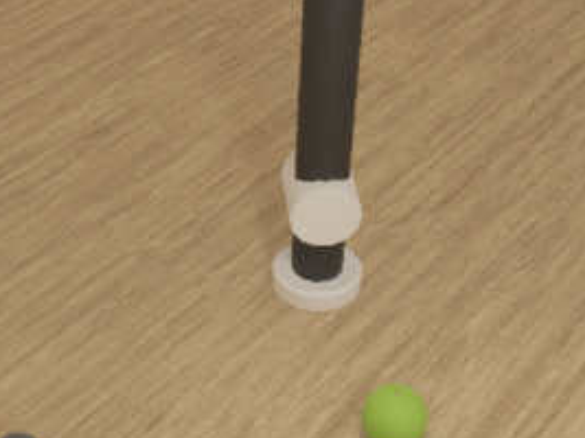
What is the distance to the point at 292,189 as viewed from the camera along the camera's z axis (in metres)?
1.612

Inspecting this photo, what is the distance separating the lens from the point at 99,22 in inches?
93.50

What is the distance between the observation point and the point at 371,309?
5.592ft

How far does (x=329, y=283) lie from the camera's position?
1694 mm

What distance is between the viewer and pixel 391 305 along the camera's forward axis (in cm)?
171.3

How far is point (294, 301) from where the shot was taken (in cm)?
169.3
